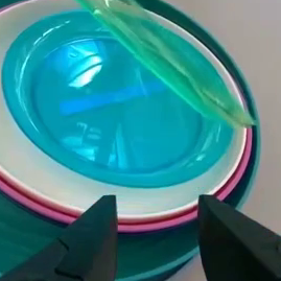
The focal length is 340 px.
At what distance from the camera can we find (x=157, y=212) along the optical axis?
6.76 inches

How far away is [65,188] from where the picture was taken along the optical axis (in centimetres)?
17.0

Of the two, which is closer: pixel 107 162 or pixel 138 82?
pixel 107 162

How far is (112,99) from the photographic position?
0.22 m

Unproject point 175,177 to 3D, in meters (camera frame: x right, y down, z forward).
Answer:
(0.019, 0.021, 0.193)

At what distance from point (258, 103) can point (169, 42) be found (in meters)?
0.12

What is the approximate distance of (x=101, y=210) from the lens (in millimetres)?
88

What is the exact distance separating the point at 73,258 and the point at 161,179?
127 mm

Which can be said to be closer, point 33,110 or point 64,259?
point 64,259

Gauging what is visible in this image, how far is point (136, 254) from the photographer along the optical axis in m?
0.18

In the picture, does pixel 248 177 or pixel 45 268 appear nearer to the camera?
pixel 45 268

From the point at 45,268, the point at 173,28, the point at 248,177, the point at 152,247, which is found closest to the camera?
the point at 45,268

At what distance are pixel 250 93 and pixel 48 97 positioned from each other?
0.14m

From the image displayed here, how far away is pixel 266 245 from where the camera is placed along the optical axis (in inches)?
2.80

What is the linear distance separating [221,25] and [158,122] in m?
0.19

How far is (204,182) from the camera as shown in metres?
0.19

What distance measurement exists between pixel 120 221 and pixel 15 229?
0.211 ft

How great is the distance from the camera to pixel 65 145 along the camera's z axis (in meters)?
0.19

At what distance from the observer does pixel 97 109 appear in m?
0.21

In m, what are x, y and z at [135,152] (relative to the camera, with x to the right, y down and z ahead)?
(-0.003, 0.008, 0.203)

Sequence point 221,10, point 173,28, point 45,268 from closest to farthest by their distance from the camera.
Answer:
1. point 45,268
2. point 173,28
3. point 221,10

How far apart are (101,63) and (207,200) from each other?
0.16m

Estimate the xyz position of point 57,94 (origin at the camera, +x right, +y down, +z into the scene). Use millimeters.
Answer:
(-52, -29, 212)
